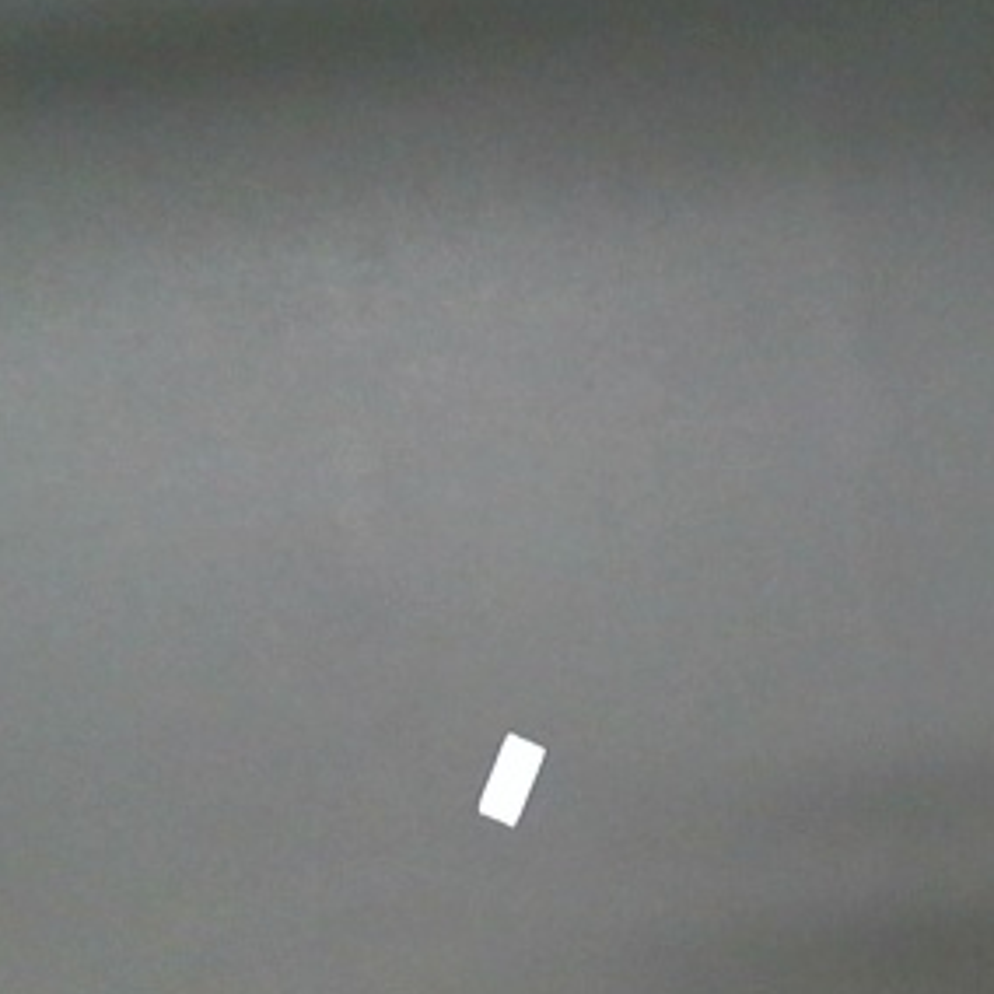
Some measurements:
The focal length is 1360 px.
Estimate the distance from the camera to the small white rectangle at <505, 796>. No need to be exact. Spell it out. Fifty-eight centimetres.
